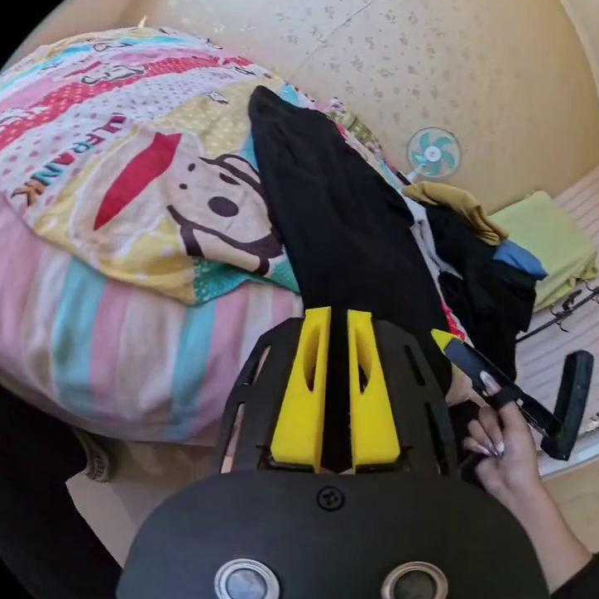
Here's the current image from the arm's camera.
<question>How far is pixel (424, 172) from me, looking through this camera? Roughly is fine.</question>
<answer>53 inches</answer>
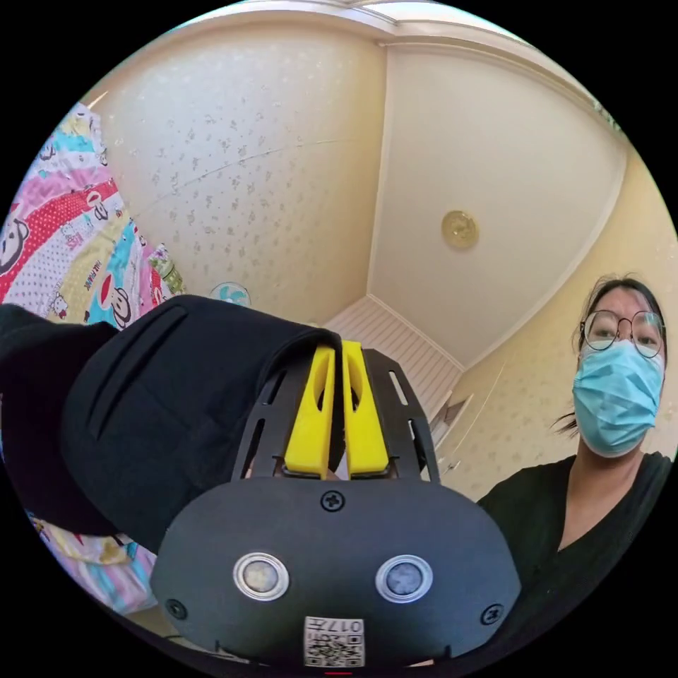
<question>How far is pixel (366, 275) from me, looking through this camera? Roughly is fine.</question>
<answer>129 inches</answer>
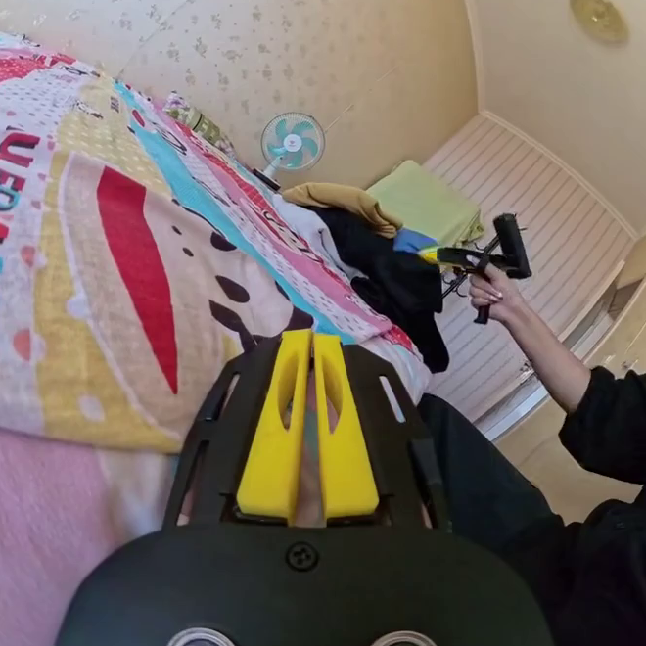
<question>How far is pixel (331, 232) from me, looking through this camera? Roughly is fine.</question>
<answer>31 inches</answer>
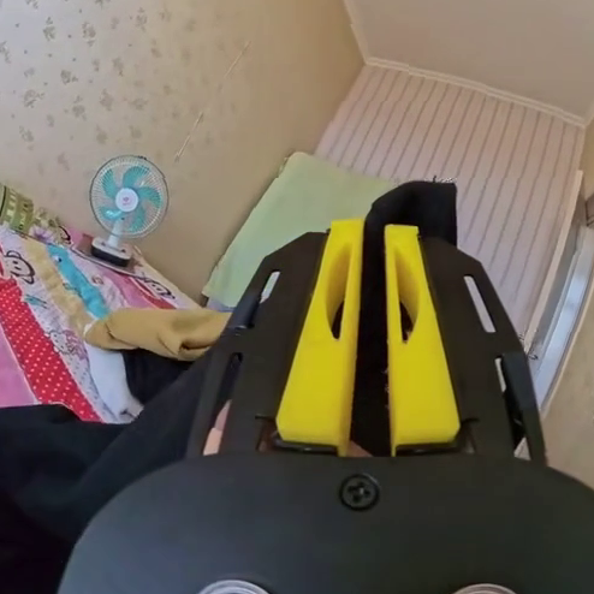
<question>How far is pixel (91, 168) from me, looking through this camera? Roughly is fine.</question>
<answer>60 inches</answer>
